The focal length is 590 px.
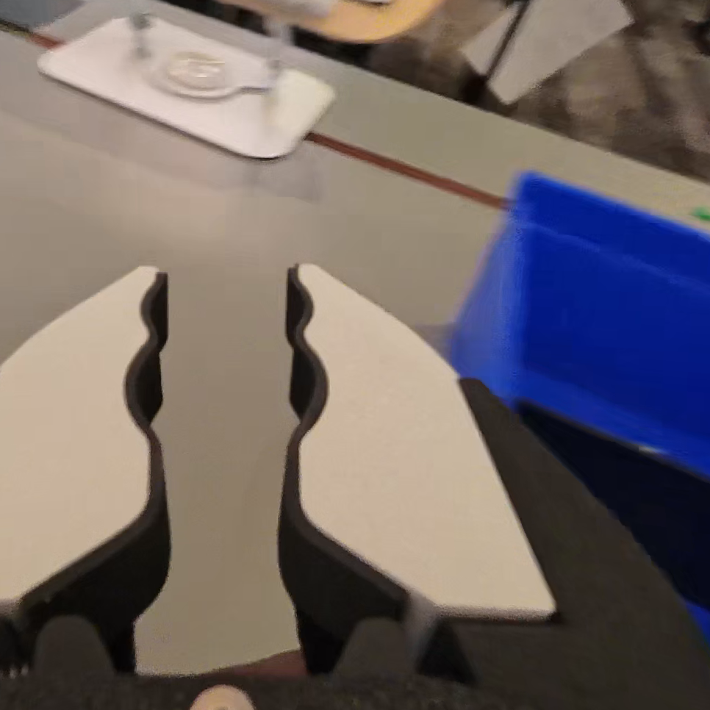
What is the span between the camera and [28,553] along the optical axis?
0.062m

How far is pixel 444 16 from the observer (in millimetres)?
3101

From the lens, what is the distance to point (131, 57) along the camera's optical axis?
48.3 centimetres

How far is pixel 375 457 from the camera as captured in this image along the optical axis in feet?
0.273

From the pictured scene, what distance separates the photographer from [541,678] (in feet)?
0.208

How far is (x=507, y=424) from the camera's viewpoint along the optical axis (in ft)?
0.305

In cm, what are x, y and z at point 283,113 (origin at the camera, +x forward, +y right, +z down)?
(49.8, -6.7, -21.0)

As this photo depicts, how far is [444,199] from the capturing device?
0.491m

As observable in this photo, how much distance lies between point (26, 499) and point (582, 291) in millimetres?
343

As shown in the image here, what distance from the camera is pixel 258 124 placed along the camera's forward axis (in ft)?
1.558

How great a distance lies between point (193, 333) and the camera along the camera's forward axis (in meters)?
0.319

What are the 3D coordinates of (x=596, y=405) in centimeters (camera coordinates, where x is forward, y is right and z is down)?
(38.6, 13.2, 2.7)

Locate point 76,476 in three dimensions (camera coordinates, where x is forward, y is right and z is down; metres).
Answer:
(0.071, -0.036, 0.016)
